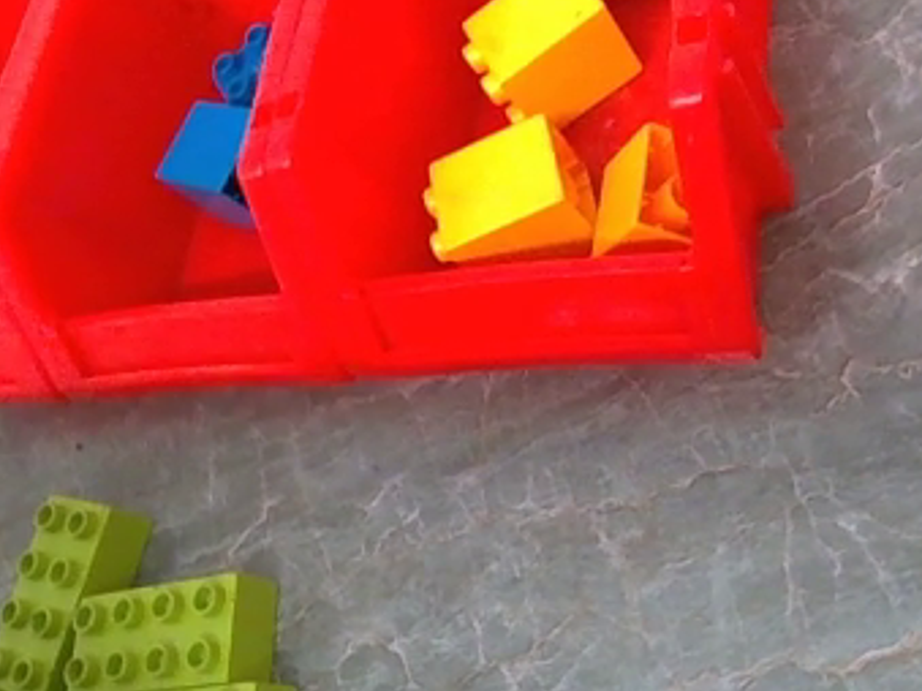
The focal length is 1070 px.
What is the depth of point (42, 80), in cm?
34.5
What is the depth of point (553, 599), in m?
0.284
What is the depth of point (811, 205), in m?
0.294
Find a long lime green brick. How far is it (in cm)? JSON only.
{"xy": [199, 629], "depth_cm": 30.9}
